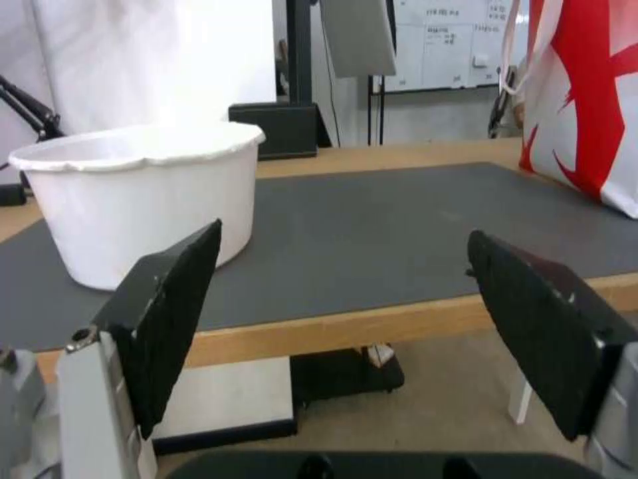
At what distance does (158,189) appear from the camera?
27.0 centimetres

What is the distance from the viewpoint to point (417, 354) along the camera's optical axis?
148.7cm

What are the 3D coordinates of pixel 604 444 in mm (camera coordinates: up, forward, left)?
(-36, 76, -68)

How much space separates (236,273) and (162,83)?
65.1cm

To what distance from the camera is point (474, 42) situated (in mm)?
2937

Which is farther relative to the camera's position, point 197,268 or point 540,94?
point 540,94

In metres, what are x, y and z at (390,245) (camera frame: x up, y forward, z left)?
(-0.003, 0.373, -0.083)

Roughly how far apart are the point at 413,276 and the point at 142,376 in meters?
0.276

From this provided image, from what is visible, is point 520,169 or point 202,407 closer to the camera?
point 520,169

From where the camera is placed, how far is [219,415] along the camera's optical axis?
1.126m

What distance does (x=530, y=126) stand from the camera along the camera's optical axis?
1.820ft

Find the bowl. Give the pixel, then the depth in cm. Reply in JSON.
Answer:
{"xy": [139, 200], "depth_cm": 26.8}

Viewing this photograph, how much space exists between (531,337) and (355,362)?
4.332ft

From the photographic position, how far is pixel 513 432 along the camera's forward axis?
116.0cm

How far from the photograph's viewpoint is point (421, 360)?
145.5cm

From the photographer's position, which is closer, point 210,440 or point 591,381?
point 591,381

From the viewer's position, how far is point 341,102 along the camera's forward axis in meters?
3.068

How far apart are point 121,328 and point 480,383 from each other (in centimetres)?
152.6
